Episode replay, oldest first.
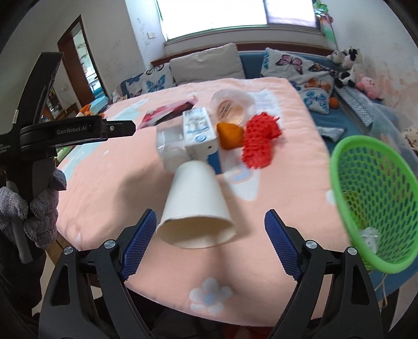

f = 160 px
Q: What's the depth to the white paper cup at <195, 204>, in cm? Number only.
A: 13.5
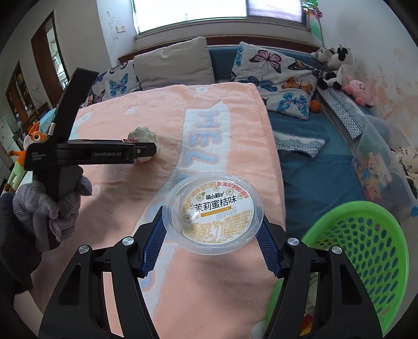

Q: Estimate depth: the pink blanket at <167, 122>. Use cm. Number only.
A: 32.2
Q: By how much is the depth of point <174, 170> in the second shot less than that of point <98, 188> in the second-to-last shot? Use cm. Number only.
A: 3.9
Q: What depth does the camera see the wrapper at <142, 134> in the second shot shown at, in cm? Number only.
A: 22.9
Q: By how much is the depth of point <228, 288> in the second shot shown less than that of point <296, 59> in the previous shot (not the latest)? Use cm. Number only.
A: 74.7
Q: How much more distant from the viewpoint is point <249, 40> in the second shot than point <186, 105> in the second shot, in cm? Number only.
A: 66.7
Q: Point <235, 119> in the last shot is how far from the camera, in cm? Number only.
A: 30.3
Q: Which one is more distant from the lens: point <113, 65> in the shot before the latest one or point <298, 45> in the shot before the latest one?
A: point <113, 65> in the shot before the latest one
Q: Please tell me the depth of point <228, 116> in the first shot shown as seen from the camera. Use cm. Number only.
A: 31.1
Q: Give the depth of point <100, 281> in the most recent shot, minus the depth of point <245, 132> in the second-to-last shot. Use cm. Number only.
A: -19.9
